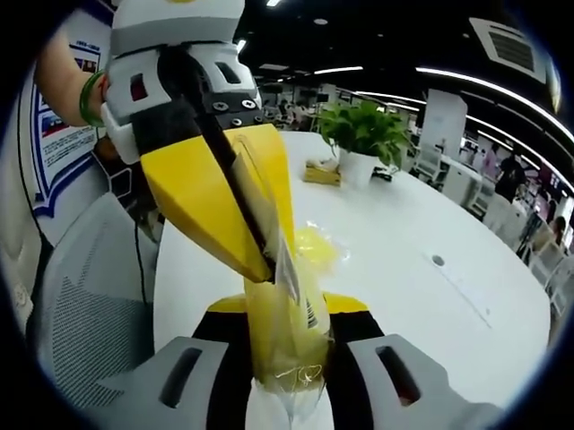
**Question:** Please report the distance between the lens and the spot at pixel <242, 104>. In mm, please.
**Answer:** 72mm

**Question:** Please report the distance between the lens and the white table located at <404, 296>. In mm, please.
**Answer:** 281mm

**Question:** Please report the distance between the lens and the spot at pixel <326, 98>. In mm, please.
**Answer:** 4923mm

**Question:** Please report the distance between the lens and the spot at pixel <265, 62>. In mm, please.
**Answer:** 4348mm

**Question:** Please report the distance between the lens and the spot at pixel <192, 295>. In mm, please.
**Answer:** 259mm

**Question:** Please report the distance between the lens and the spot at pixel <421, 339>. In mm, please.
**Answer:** 199mm

